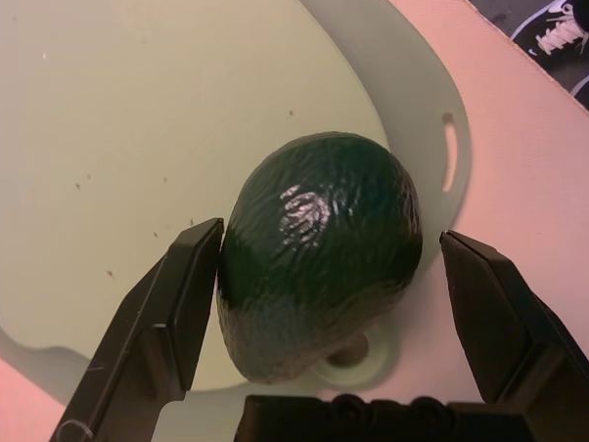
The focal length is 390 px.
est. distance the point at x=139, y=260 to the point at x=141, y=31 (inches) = 3.7
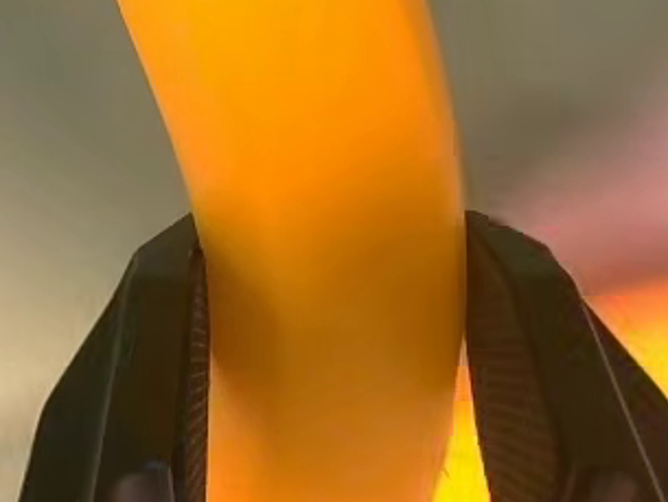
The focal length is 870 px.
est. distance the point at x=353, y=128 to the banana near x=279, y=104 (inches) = 0.4
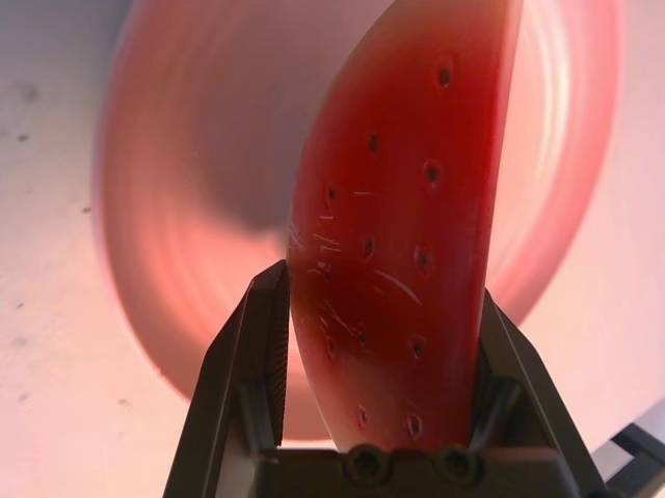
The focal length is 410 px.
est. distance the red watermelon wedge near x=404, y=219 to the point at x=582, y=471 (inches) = 2.0
